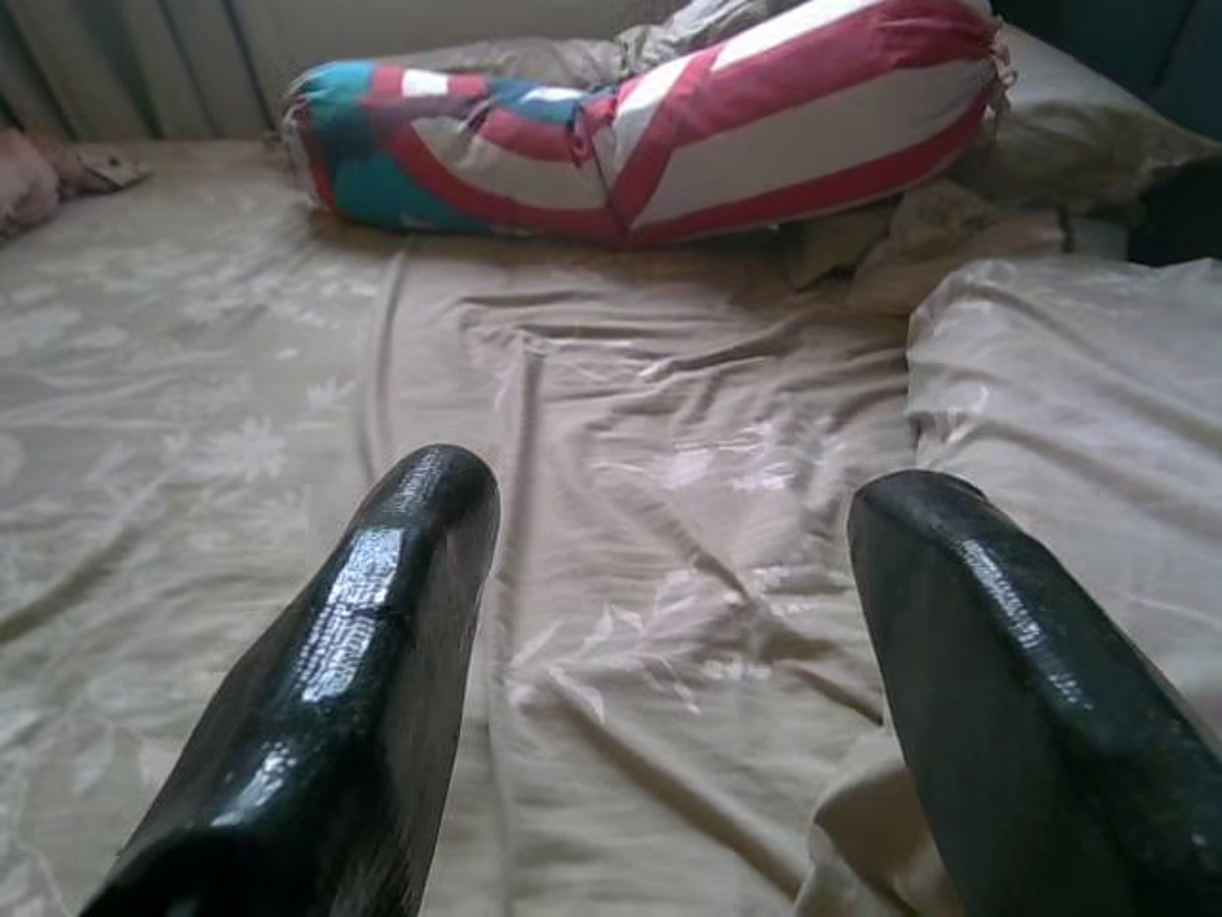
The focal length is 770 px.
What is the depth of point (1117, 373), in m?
0.554
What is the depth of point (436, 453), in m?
0.098
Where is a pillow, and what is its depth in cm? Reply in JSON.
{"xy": [833, 106], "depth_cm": 76.6}
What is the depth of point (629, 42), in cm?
118.5
